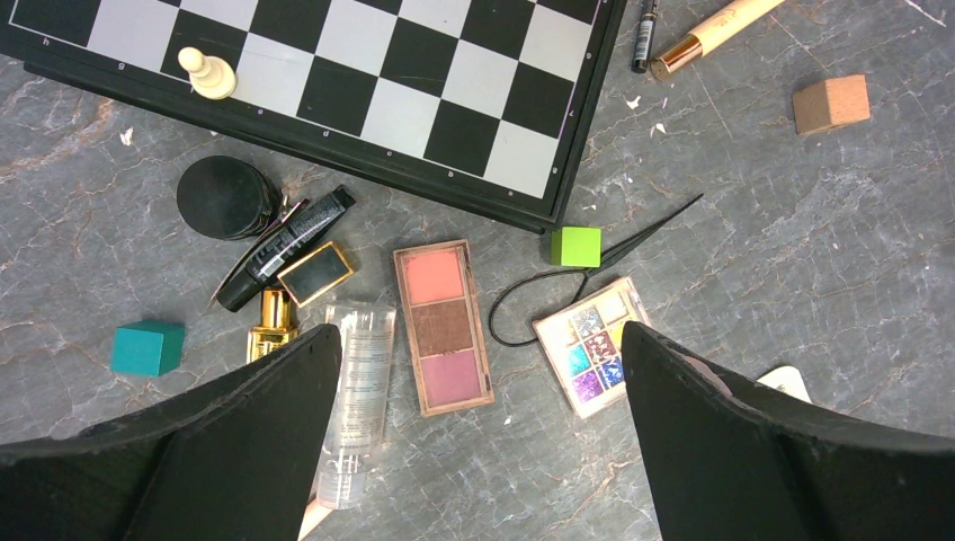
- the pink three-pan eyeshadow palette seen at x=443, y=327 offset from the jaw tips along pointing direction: 0.087 metres
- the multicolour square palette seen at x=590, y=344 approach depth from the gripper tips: 0.086 metres
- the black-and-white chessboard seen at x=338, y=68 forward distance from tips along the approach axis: 0.172 metres
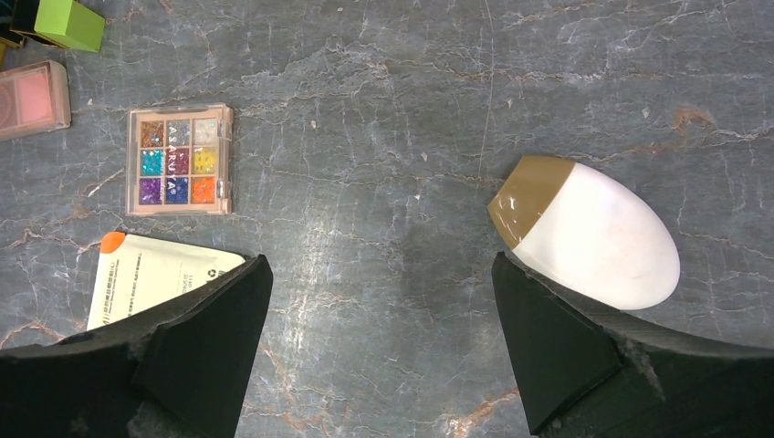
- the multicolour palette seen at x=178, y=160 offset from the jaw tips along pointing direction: 0.111 metres
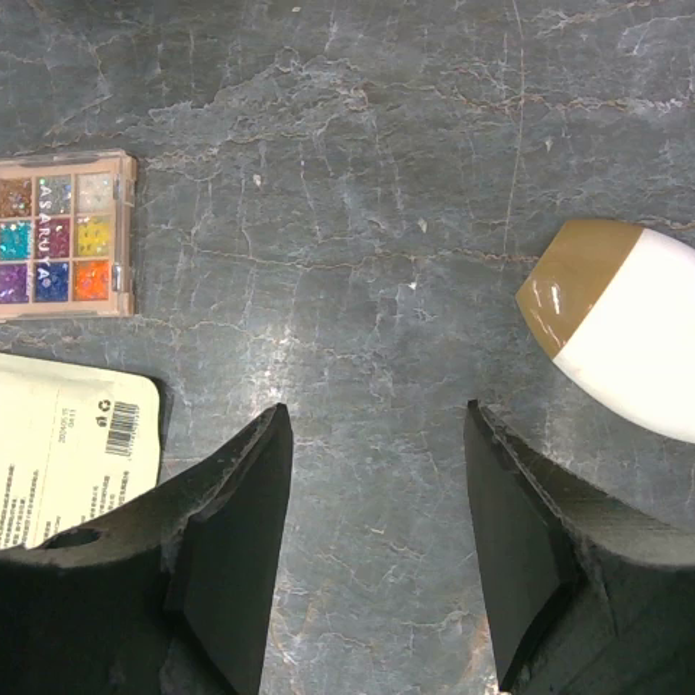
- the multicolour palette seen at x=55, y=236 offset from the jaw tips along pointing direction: 0.127 metres
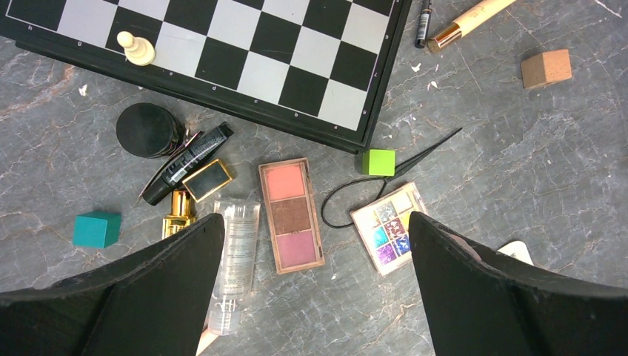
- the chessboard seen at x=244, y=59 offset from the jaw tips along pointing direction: 0.165 metres
